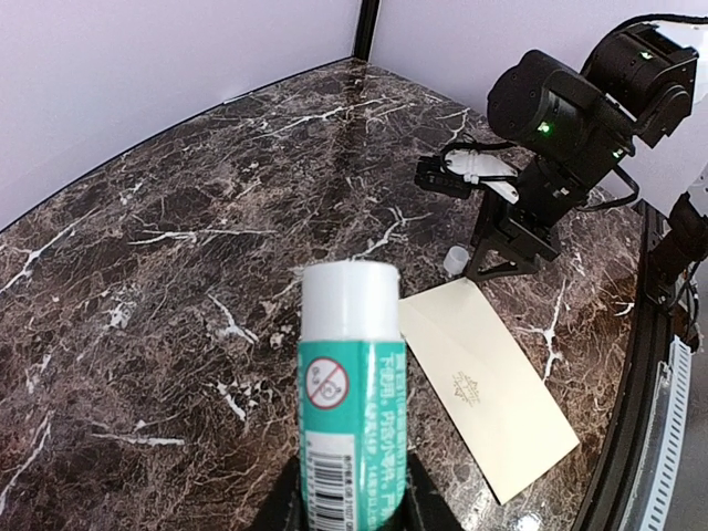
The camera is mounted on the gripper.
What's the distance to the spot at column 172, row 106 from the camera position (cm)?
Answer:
53.1 centimetres
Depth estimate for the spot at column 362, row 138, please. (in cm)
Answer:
55.7 centimetres
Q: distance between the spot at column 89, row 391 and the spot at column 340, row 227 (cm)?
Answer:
31.4 centimetres
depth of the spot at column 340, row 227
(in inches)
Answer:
17.0 inches
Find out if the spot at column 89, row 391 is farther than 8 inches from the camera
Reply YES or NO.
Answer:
YES
